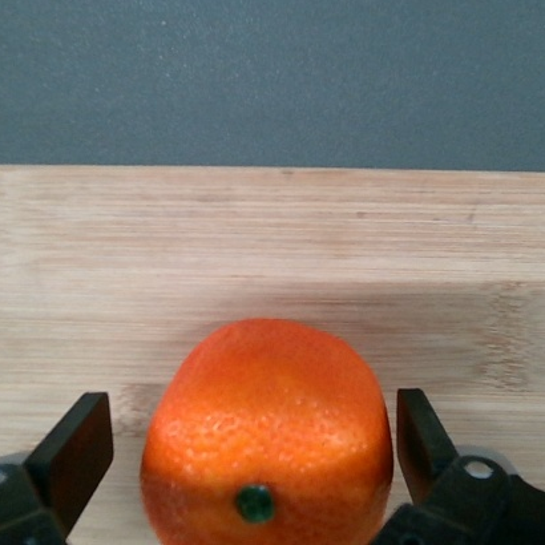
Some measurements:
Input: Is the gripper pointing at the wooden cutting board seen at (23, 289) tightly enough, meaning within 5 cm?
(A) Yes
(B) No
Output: B
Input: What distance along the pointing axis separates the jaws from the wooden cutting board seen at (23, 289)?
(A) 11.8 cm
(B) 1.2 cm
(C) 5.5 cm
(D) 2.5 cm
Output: B
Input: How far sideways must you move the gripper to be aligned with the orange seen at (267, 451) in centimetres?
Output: right 0.6 cm
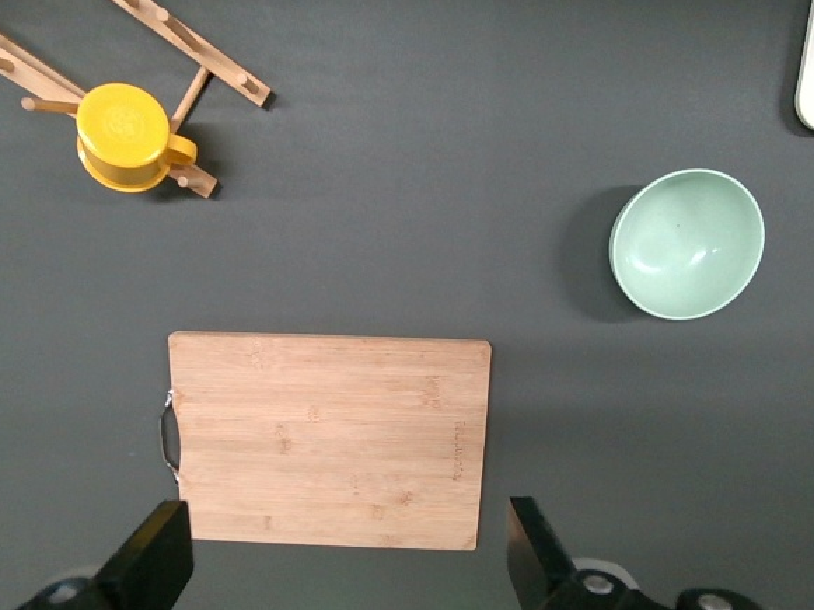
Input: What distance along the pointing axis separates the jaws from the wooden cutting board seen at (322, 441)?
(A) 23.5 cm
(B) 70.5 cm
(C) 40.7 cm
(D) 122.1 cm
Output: C
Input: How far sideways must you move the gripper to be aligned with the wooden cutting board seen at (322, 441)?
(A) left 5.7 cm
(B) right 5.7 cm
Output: A
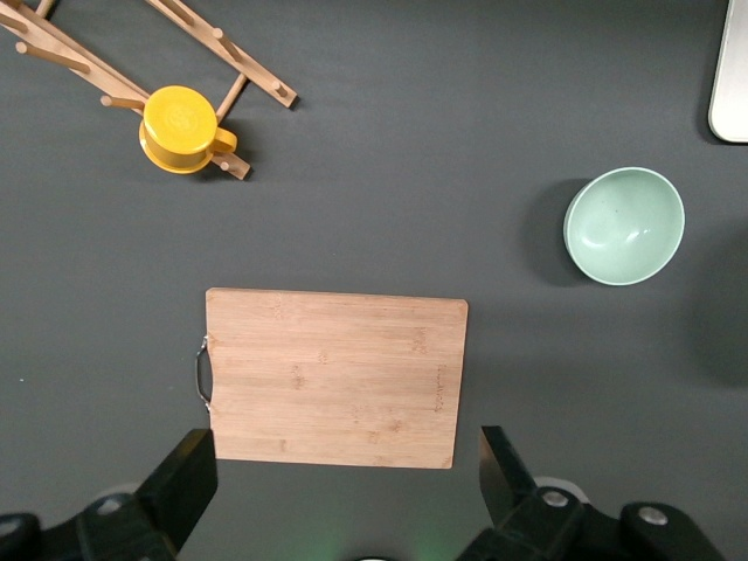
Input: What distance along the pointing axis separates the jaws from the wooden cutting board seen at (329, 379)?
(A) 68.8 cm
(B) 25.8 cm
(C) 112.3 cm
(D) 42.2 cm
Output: D
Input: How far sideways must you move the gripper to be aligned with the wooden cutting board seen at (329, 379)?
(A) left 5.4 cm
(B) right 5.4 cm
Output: A
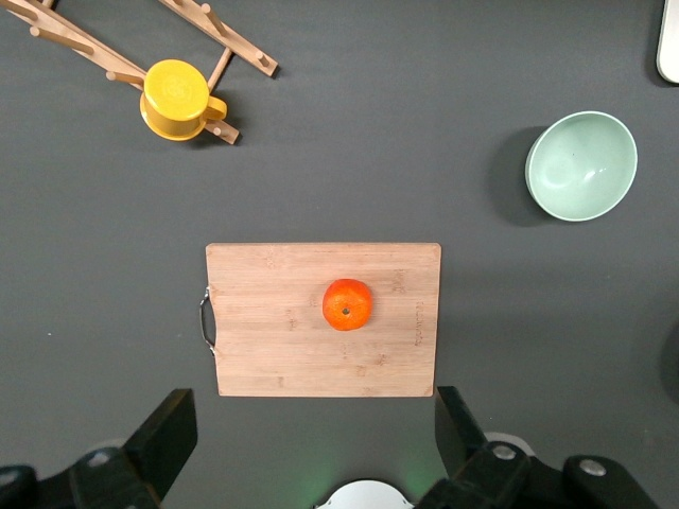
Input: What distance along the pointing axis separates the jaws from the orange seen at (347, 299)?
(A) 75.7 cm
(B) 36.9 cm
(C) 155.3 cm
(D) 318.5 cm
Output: B
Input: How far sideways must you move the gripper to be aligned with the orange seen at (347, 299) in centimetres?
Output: right 1.6 cm
